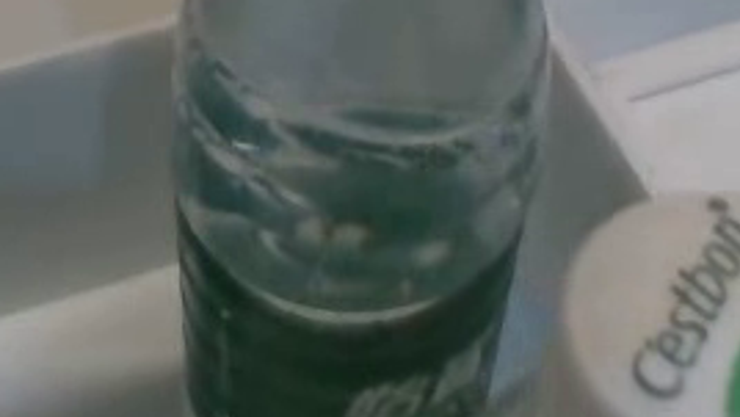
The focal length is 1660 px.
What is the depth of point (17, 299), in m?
0.367
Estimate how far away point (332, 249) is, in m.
0.249
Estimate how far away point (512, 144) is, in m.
0.246
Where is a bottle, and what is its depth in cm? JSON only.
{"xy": [360, 73], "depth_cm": 22.8}
